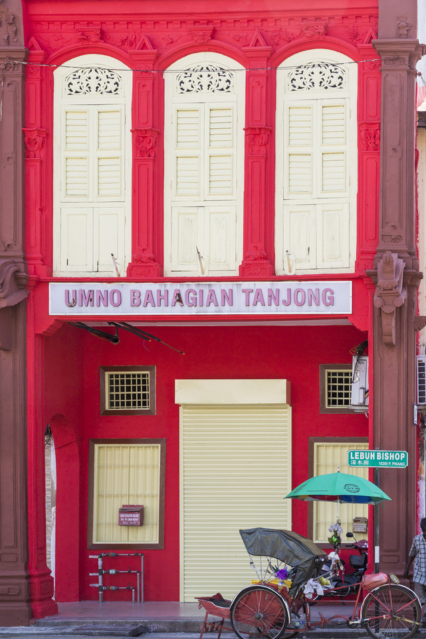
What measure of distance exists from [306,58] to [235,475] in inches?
286

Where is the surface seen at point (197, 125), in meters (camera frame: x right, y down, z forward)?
(-0.25, -3.19, 16.98)

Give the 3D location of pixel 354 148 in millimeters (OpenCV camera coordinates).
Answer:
(2268, -2742, 16596)

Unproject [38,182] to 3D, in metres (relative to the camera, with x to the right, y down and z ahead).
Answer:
(-2.85, -2.23, 16.91)

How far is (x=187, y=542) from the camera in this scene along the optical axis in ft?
60.2

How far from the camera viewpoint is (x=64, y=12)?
1708 cm

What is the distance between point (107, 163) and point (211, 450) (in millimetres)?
5377

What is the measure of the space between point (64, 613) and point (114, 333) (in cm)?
503

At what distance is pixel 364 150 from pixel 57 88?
516 cm

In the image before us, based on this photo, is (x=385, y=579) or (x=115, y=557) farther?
(x=115, y=557)

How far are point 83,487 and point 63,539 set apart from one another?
0.98 meters

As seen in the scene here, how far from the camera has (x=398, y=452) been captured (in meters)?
15.0

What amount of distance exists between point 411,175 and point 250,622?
23.8 ft

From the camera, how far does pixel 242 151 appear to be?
16.9 m

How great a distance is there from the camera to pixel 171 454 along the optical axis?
61.6 feet

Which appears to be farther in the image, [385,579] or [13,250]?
[13,250]

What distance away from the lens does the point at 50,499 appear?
1902cm

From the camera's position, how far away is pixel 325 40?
16665mm

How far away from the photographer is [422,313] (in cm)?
1845

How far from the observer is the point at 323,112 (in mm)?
16735
